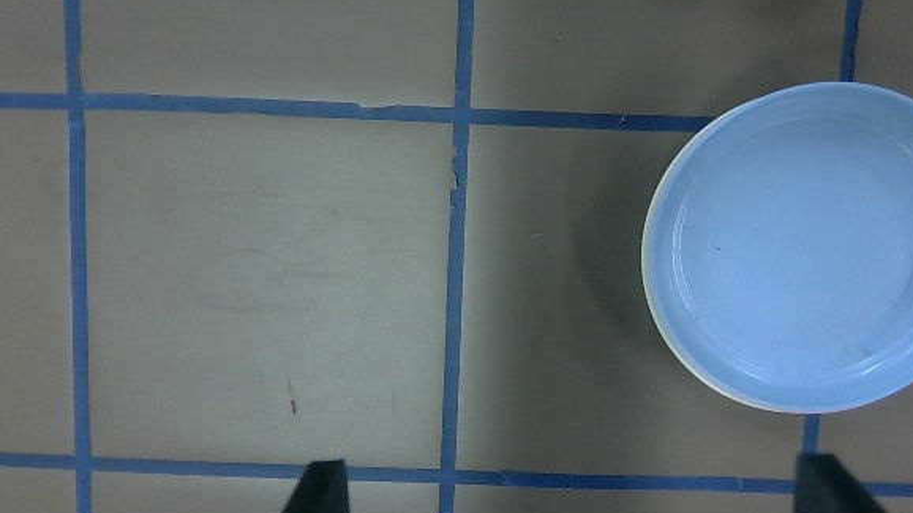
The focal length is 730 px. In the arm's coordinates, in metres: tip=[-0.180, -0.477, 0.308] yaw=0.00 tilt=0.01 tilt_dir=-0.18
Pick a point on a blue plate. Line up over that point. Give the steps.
Blue plate: pixel (819, 239)
Spot straight below the gripper: (523, 246)
Offset right in the picture ≈ 0.192 m
Offset up in the picture ≈ 0.004 m
Picture right, in the arm's axes = (cos(yaw), sin(yaw)) = (cos(0.00), sin(0.00)) = (1.000, 0.000)
Picture up, in the arm's axes = (-sin(yaw), cos(yaw)) = (0.000, 1.000)
Move = offset right × picture right + offset up × picture up = 0.192 × (1.000, 0.000) + 0.004 × (0.000, 1.000) = (0.192, 0.004) m
Goal = tip + move = (-0.180, -0.477) + (0.192, 0.004) = (0.012, -0.473) m
Distance to move = √(0.192² + 0.004²) = 0.192 m
Lined up already (within 0.02 m)? 0.192 ≥ 0.02, so no
